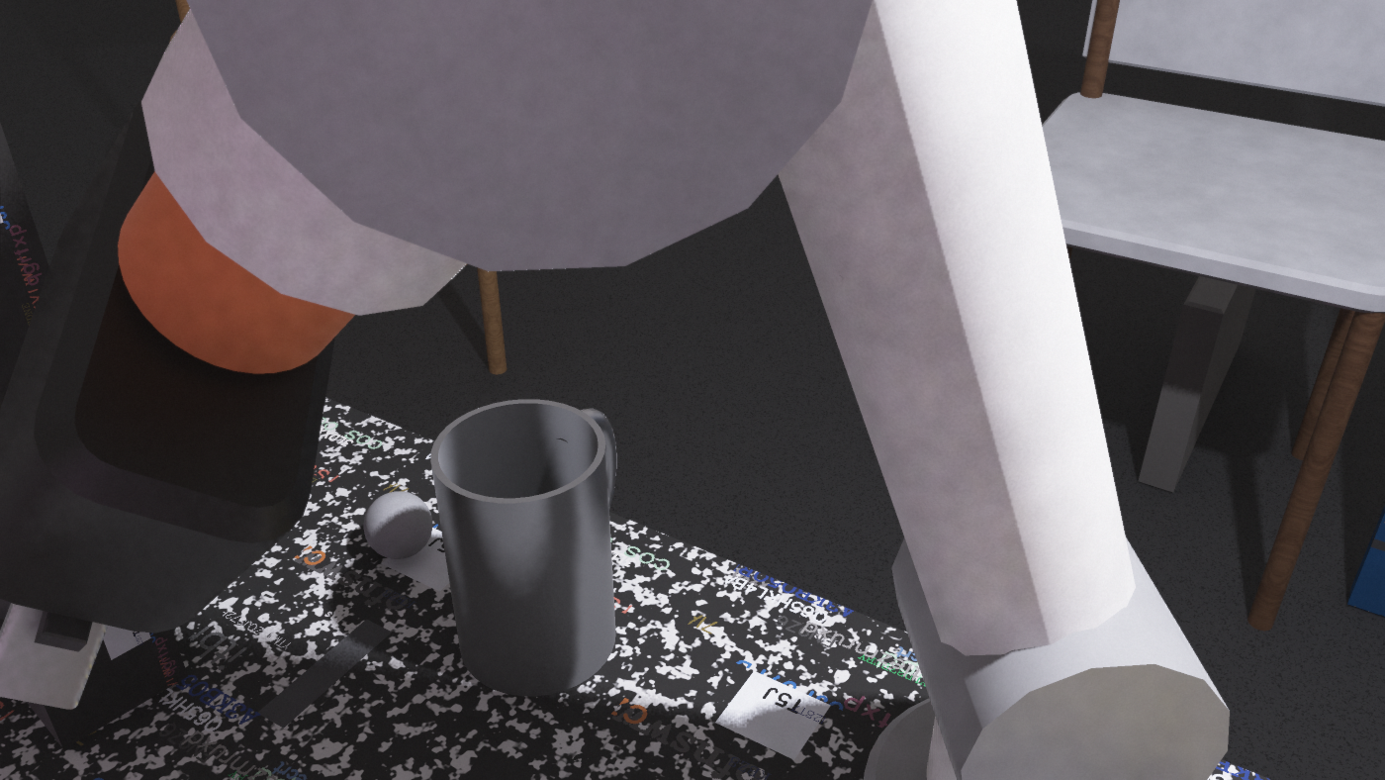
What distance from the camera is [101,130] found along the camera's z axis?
2.735 metres

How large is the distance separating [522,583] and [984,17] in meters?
0.303

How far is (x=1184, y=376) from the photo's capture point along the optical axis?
1.542 m

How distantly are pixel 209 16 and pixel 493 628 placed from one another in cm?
38.2

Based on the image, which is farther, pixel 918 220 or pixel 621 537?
pixel 621 537

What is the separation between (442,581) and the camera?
56.9 centimetres

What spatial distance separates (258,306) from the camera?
21.2 cm

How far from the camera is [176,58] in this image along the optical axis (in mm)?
186

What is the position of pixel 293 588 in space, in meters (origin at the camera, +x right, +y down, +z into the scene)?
(-0.188, 0.093, 0.566)

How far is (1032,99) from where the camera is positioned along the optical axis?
269 mm

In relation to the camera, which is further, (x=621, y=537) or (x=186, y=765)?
(x=621, y=537)

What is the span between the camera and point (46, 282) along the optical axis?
268mm

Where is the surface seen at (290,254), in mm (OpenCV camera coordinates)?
(-63, -21, 190)

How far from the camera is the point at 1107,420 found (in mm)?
1779

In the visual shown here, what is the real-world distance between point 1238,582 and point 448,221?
1.534 m

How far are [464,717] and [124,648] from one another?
0.140 meters

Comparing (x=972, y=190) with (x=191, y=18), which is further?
(x=972, y=190)
